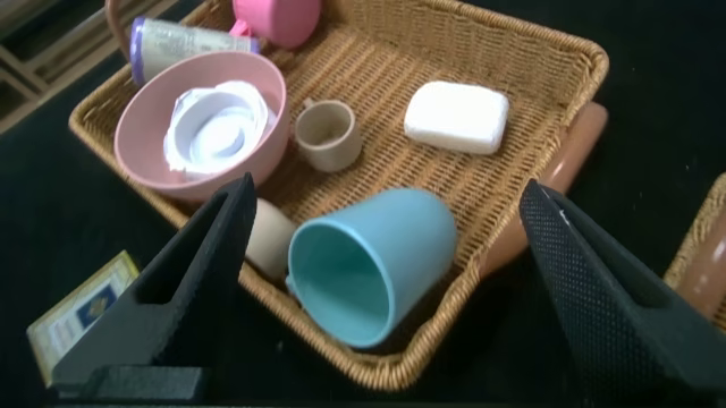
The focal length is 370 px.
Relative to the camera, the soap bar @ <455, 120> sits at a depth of 31.2 centimeters.
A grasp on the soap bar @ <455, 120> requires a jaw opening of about 5.6 centimeters.
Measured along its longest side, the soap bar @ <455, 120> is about 8.3 centimeters.
